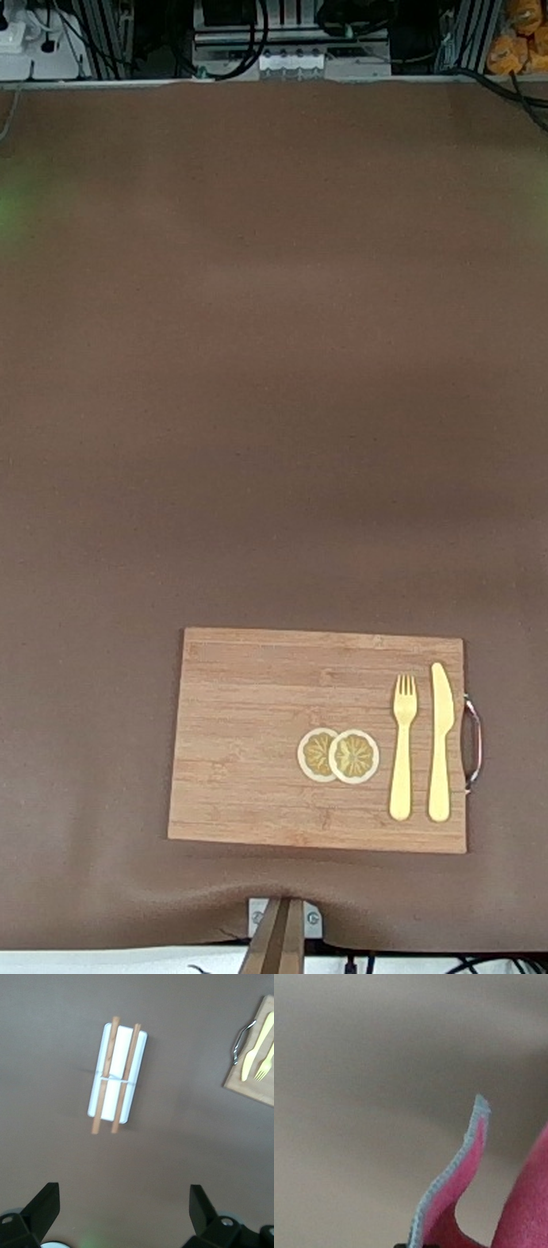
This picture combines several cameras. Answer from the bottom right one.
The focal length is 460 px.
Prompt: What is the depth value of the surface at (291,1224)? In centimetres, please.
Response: about 54.1 centimetres

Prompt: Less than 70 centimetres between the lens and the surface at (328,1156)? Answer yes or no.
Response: yes

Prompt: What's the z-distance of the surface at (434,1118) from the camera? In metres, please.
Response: about 0.418 metres

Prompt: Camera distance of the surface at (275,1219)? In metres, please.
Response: about 0.548 metres

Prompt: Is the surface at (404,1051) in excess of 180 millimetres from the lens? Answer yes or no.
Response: yes

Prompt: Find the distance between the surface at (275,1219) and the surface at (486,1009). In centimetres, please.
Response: about 35.1 centimetres

